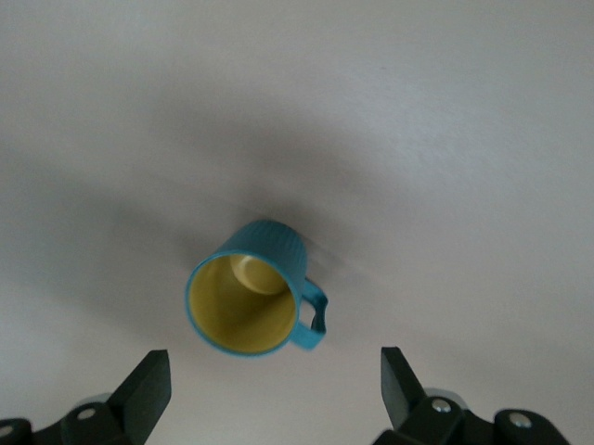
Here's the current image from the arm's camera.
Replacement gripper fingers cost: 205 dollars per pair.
> how far is the cup near (250, 298) from the spot at pixel (563, 299) in real life
A rough figure will do. Don't use digits.
twenty-eight centimetres
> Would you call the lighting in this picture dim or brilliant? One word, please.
Dim
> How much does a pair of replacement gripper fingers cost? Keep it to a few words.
205 dollars per pair
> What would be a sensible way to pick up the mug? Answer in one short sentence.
Grip it gently by its handle or around its body, without squeezing too hard.
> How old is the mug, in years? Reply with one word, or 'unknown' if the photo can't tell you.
Unknown
> Which one is deeper in the image, the spot at pixel (129, 69) or the spot at pixel (537, 17)?
the spot at pixel (129, 69)
